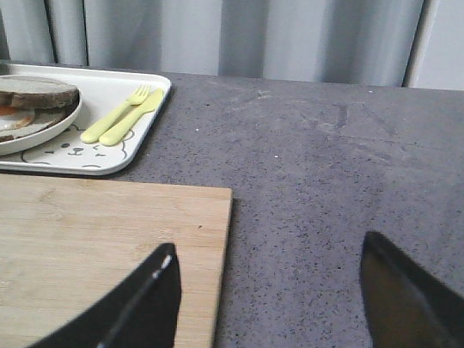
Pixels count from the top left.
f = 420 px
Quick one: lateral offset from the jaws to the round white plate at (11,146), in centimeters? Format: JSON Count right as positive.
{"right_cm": -28.2}
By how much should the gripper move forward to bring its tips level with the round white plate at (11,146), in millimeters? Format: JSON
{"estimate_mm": 338}
